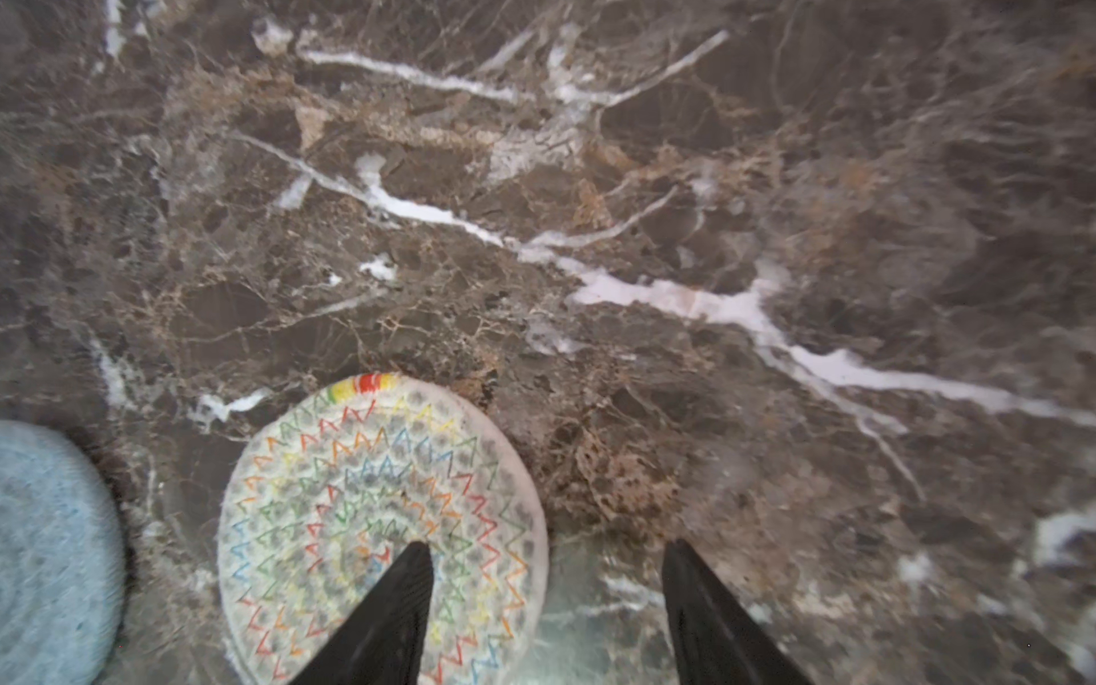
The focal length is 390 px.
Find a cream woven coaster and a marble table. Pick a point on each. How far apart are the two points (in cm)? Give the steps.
Cream woven coaster: at (380, 504), depth ≈ 11.9 cm
Marble table: at (592, 237), depth ≈ 12.2 cm
Difference in the image plane ≈ 10.2 cm
Depth difference = 12.2 - 11.9 = 0.3 cm
Total distance = √(difference in the image plane² + depth difference²) = √(10.2² + 0.3²) = 10.2 cm
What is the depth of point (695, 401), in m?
0.12
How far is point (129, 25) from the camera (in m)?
0.15
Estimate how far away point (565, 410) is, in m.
0.12
